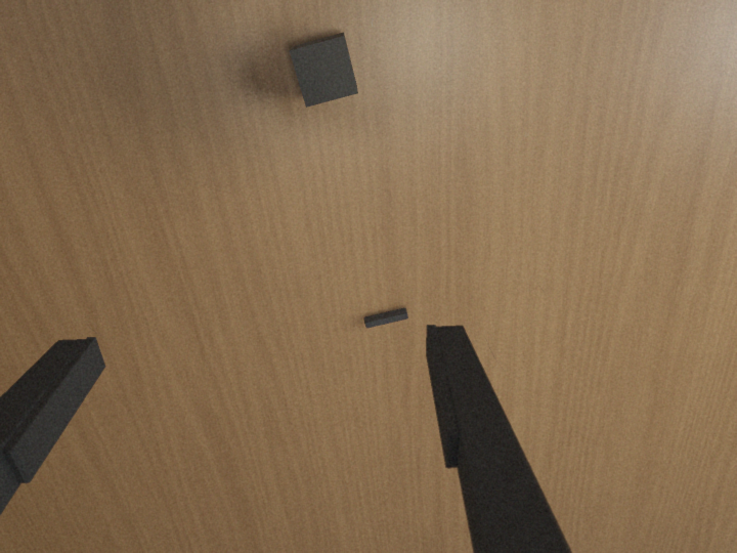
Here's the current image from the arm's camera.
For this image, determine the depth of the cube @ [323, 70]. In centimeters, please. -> 27.6
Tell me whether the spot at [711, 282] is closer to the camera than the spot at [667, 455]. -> Yes
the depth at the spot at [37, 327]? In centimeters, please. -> 37.3
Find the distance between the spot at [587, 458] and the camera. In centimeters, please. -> 45.6
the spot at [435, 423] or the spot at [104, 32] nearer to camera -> spot at [104, 32]
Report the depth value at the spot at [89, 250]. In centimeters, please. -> 34.8
